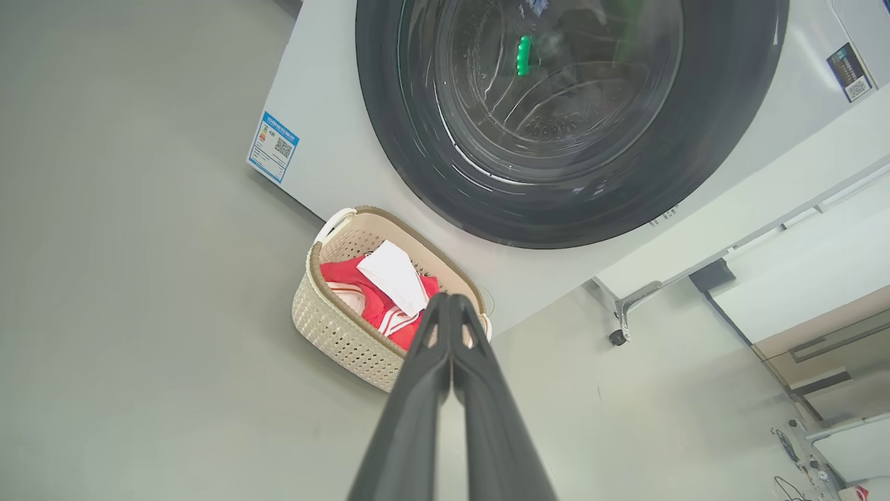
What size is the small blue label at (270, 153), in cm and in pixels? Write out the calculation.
Real size ≈ 8.6 cm
Edges: (263, 171), (282, 125)
Size in the image = √((282 - 263)² + (171 - 125)²) = 50 px
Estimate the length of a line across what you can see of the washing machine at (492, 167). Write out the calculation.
Real size ≈ 76.2 cm
Edges: (254, 167), (762, 167)
Size in the image = 762 - 254 = 508 px
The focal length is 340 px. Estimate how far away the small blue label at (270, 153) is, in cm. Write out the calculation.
Depth = focal length × real size / size in the image = 340 × 8.6 / 50 = 58.5 cm
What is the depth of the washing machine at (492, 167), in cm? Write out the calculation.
Depth = focal length × real size / size in the image = 340 × 76.2 / 508 = 51.0 cm
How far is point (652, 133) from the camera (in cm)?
42.4
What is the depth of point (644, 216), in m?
0.45
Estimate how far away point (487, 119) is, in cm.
50.8
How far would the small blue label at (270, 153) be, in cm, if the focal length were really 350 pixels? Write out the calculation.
Depth = focal length × real size / size in the image = 350 × 8.6 / 50 = 60.2 cm
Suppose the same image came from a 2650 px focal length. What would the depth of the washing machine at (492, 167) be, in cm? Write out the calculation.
Depth = focal length × real size / size in the image = 2650 × 76.2 / 508 = 397.5 cm
